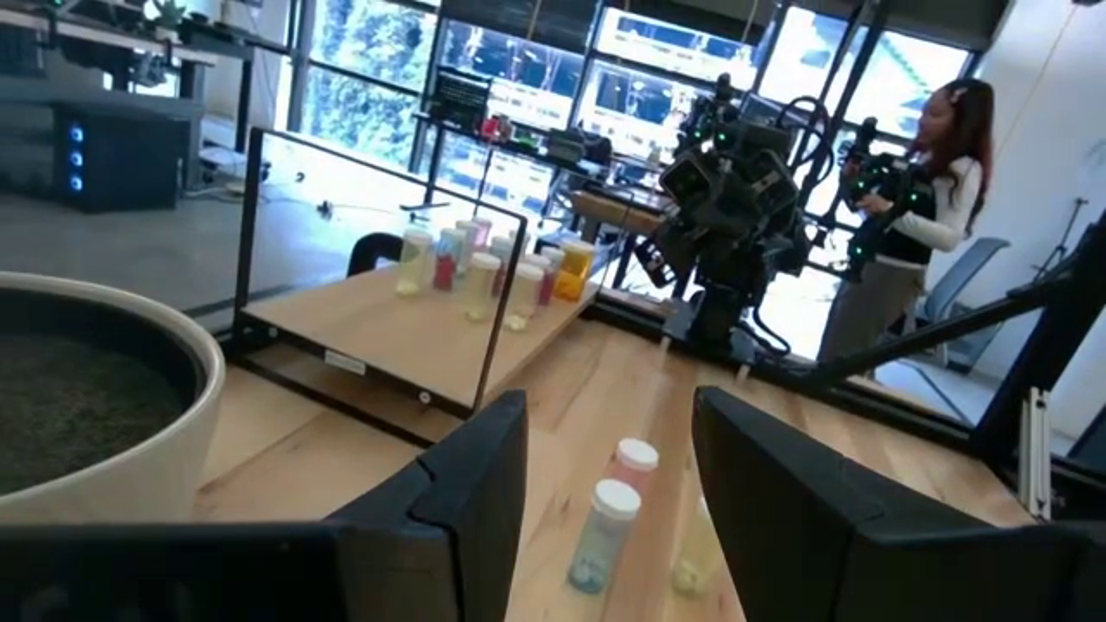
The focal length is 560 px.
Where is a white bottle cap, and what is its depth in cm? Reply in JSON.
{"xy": [616, 500], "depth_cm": 30.8}
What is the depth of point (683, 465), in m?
0.486
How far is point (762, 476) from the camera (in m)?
0.076
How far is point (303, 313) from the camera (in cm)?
44.6
